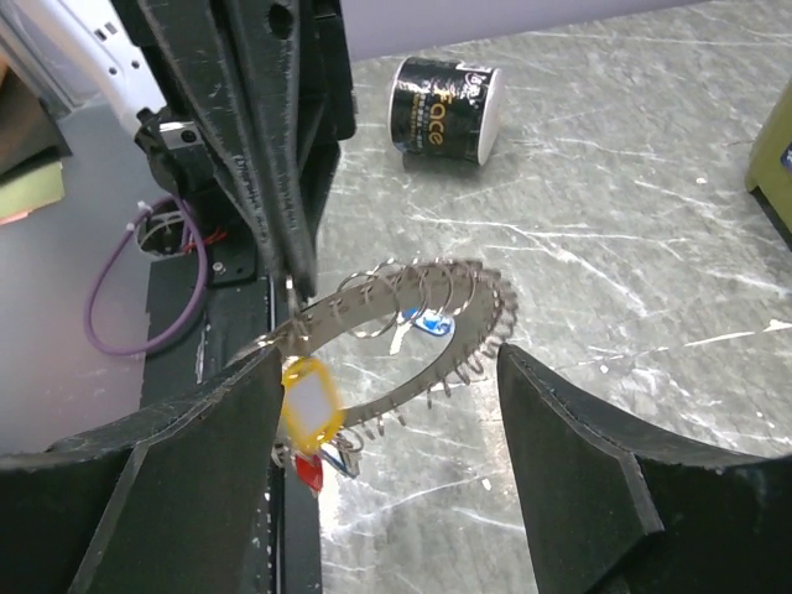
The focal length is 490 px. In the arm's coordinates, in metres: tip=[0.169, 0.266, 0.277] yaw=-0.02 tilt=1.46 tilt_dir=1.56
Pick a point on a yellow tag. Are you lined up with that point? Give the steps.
Yellow tag: pixel (307, 399)
Where the gripper would land, going straight down: (429, 510)
Offset right in the image ≈ -0.030 m
Offset up in the image ≈ -0.005 m (as if seen from straight overhead; perspective puts the point's pixel above the landing spot)
Image right, in the arm's axes = (cos(yaw), sin(yaw)) = (cos(-0.02), sin(-0.02)) = (1.000, -0.020)
Image up, in the arm's axes = (-sin(yaw), cos(yaw)) = (0.020, 1.000)
Move = offset right × image right + offset up × image up = -0.030 × (1.000, -0.020) + (-0.005) × (0.020, 1.000) = (-0.030, -0.004) m
Target = tip + move = (0.169, 0.266) + (-0.030, -0.004) = (0.139, 0.262) m
Length of the move = √((-0.030)² + (-0.004)²) = 0.030 m
Lined up (within 0.02 m)? 0.030 ≥ 0.02, so no
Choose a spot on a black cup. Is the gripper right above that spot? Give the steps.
Black cup: pixel (442, 111)
Where the gripper would land, going straight down: (429, 510)
Offset right in the image ≈ 0.023 m
Offset up in the image ≈ 0.361 m
Image right, in the arm's axes = (cos(yaw), sin(yaw)) = (cos(-0.02), sin(-0.02)) = (1.000, -0.020)
Image up, in the arm's axes = (-sin(yaw), cos(yaw)) = (0.020, 1.000)
Move = offset right × image right + offset up × image up = 0.023 × (1.000, -0.020) + 0.361 × (0.020, 1.000) = (0.030, 0.361) m
Target = tip + move = (0.169, 0.266) + (0.030, 0.361) = (0.199, 0.627) m
Length of the move = √(0.030² + 0.361²) = 0.362 m
Lined up (within 0.02 m)? 0.362 ≥ 0.02, so no
